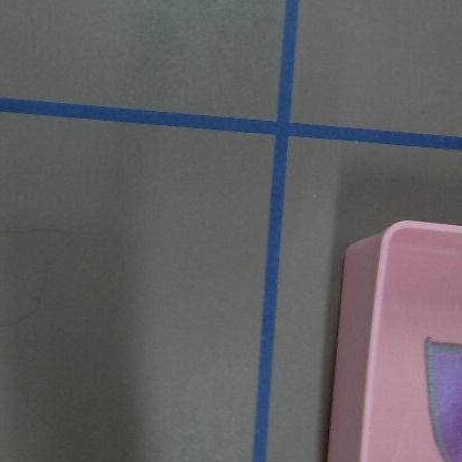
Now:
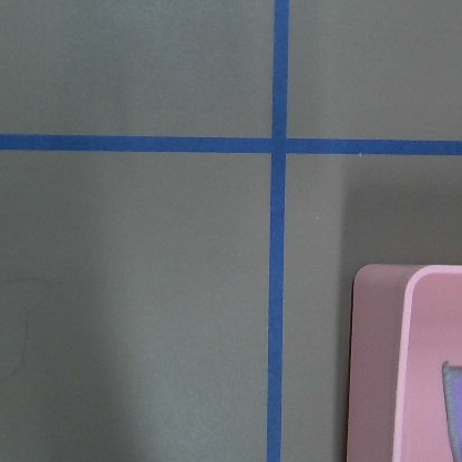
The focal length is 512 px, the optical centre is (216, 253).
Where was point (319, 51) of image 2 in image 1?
[323, 48]
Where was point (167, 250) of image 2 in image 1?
[177, 215]
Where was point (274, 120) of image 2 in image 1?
[279, 105]
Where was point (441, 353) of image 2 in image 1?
[424, 329]
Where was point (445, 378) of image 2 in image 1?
[427, 352]
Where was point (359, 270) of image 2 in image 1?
[349, 246]
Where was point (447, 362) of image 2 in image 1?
[429, 338]
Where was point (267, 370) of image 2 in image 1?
[261, 332]
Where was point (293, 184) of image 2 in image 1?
[293, 163]
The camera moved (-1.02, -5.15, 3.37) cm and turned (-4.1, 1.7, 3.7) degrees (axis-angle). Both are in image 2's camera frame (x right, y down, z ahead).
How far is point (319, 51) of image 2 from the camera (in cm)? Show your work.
In image 1: (323, 48)
Lens distortion: small
With the camera's turn undone = (323, 48) rotated by (4.1, -1.7, -3.7) degrees = (295, -1)
Disparity in y = -1 - 51 = -52 px
Pixels from centre = -1 - 253 = -254 px
Depth = (focal length * move down - pixels from centre * move ahead) / disparity = (512 * (-5.15) - (-254) * 3.37) / (-52) = (-2636.8 - (-855.98)) / (-52) = -1780.82 / (-52) = 34.2 cm
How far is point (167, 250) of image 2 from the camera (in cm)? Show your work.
In image 1: (177, 215)
Lens distortion: small
With the camera's turn undone = (177, 215) rotated by (4.1, -1.7, -3.7) degrees = (158, 181)
Disparity in y = 181 - 250 = -69 px
Pixels from centre = 181 - 253 = -72 px
Depth = (focal length * move down - pixels from centre * move ahead) / disparity = (512 * (-5.15) - (-72) * 3.37) / (-69) = (-2636.8 - (-242.64)) / (-69) = -2394.16 / (-69) = 34.7 cm
